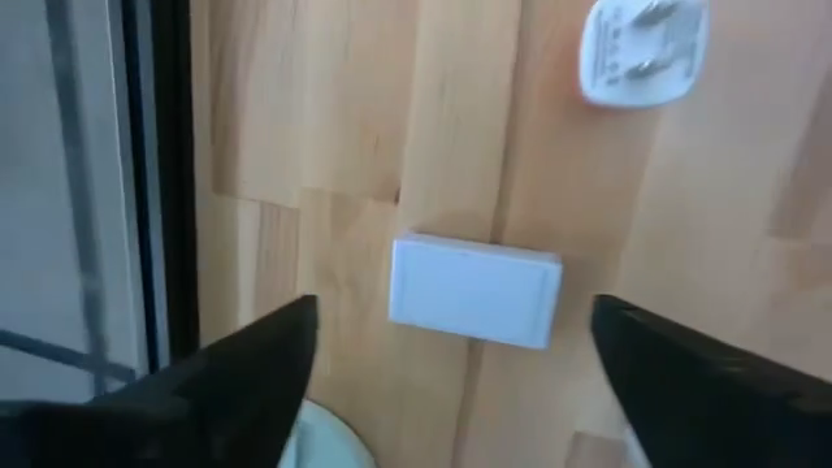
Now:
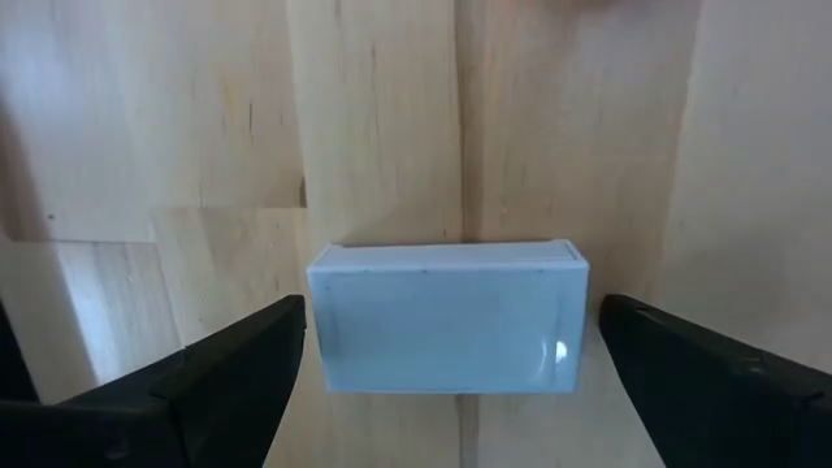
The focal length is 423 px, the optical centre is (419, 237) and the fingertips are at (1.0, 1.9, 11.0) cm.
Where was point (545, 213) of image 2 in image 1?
[544, 233]
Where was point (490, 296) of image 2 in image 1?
[499, 279]
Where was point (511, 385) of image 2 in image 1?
[502, 337]
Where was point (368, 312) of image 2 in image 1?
[426, 271]
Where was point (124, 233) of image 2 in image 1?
[281, 200]
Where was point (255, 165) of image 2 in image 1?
[372, 174]
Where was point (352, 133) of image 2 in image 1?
[435, 165]
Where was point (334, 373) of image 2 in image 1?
[396, 309]
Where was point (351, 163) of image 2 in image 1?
[432, 182]
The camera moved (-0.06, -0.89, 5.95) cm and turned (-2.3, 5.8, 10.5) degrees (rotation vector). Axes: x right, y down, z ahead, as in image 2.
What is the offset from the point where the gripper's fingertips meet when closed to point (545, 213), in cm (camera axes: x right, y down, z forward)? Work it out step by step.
Match in image 1: (544, 233)
Lens distortion: small
Corrected for the turn = (544, 233) rotated by (2.3, -5.8, -10.5) degrees = (495, 198)
Disparity in x = 495 − 545 = -50 px
Pixels from centre = 495 − 419 = 76 px
Depth = (focal length × move right − pixels from centre × move ahead) ÷ disparity = (423 × (-0.06) − 76 × 5.95) ÷ (-50) = (-25.38 − 452.2) ÷ (-50) = -477.58 ÷ (-50) = 9.6 cm
Right of the camera = (x − centre x) × depth ÷ focal length = (545 − 419) × 9.6 ÷ 423 = 2.9 cm
Down from the camera = (y − centre y) × depth ÷ focal length = (213 − 237) × 9.6 ÷ 423 = -0.5 cm
From the fingertips = (right, down, depth) − fingertips = (2.9, -0.5, 9.6) − (1.0, 1.9, 11.0) = (1.9, -2.4, -1.4) cm
Would the fingertips close on that exact spot? no
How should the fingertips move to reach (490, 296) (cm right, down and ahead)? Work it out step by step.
Match in image 1: (499, 279)
Lens distortion: small
Corrected for the turn = (499, 279) rotated by (2.3, -5.8, -10.5) degrees = (460, 250)
Disparity in y = 250 − 296 = -46 px
Pixels from centre = 250 − 237 = 13 px
Depth = (focal length × move down − pixels from centre × move ahead) ÷ disparity = (423 × (-0.89) − 13 × 5.95) ÷ (-46) = (-376.47 − 77.35) ÷ (-46) = -453.82 ÷ (-46) = 9.9 cm
Right of the camera = (x − centre x) × depth ÷ focal length = (490 − 419) × 9.9 ÷ 423 = 1.7 cm
Down from the camera = (y − centre y) × depth ÷ focal length = (296 − 237) × 9.9 ÷ 423 = 1.4 cm
From the fingertips = (right, down, depth) − fingertips = (1.7, 1.4, 9.9) − (1.0, 1.9, 11.0) = (0.7, -0.5, -1.1) cm
Would the fingertips close on that exact spot? yes
